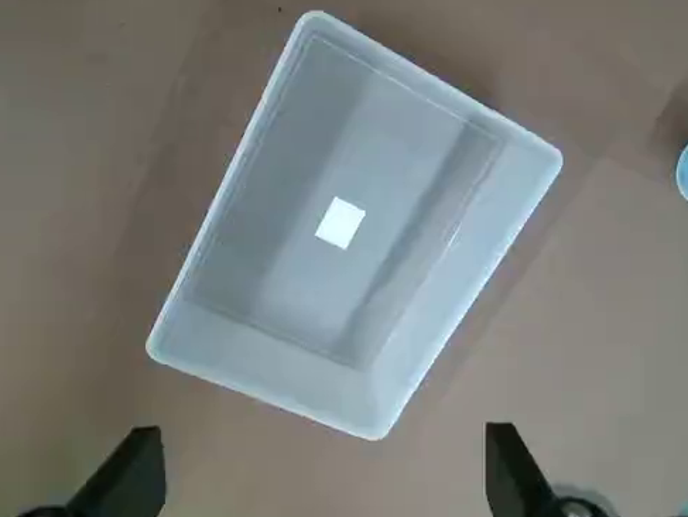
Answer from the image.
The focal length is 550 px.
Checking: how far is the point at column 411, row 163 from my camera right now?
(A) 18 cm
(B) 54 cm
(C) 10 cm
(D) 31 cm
B
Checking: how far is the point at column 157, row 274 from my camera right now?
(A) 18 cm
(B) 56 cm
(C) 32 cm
B
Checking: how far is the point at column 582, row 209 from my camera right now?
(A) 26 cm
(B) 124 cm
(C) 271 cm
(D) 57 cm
D
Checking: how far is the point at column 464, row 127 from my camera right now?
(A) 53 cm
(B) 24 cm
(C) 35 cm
A
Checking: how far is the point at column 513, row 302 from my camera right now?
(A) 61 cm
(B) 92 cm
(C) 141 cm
A
